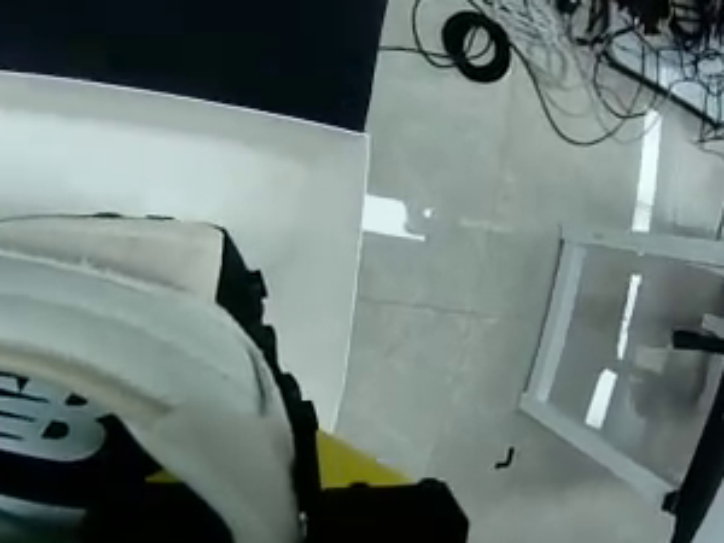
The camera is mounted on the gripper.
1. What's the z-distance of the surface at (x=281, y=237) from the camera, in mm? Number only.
416
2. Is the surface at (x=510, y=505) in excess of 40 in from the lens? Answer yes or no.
Yes.
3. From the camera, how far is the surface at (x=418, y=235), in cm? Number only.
129.9
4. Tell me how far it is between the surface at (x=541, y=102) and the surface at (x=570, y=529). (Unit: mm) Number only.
1544
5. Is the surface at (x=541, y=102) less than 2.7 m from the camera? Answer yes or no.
Yes.
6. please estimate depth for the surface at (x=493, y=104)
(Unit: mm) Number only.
1304
